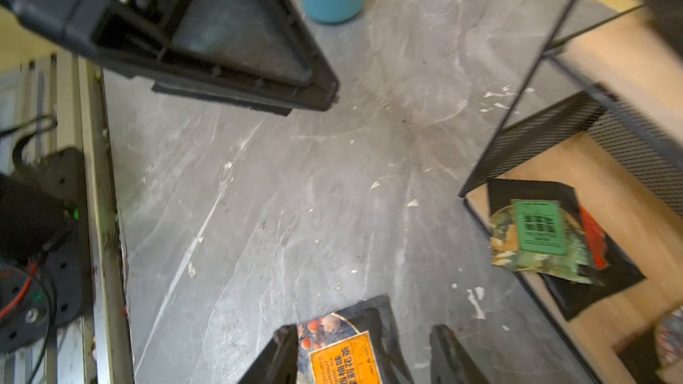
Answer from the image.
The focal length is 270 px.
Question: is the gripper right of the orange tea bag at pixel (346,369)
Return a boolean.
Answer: true

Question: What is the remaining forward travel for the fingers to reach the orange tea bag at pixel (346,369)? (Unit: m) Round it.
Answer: 0.07 meters from the fingertips.

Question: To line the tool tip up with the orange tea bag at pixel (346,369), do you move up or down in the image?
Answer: Down, as the camera sees it.

